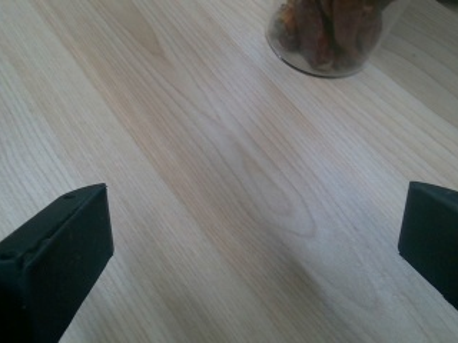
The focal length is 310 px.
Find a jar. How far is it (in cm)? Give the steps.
Pixel: (325, 33)
Edge pixels: (268, 38), (381, 38)
Apparent size = 381 - 268 = 113 px
True size ≈ 5.7 cm
Depth = focal length · true size / apparent size = 310 · 5.7 / 113 = 15.6 cm
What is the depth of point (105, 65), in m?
0.161
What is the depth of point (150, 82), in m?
0.159
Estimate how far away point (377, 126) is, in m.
0.157
